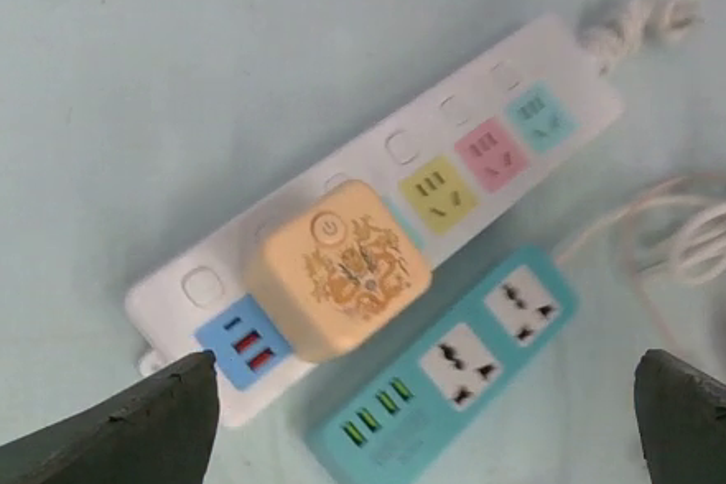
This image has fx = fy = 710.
Suppose wrapping paper unrolled sideways across the frame reached the white power strip at (455, 157) first and the yellow cube adapter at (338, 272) second. Which edge, right or left, did it start at? Answer: Right
In image terms, which way, left or right, should the gripper shift to go from the yellow cube adapter over to the white power strip at (455, 157)? Answer: Right
Using screen coordinates where y increases downward, is the dy needed to move a cursor from the teal power strip at (377, 445) to the yellow cube adapter negative or positive? Answer: Negative
Ranking the objects by how close they appear to the image's bottom edge, closest first, does the yellow cube adapter rank above the teal power strip at (377, 445)? Answer: No
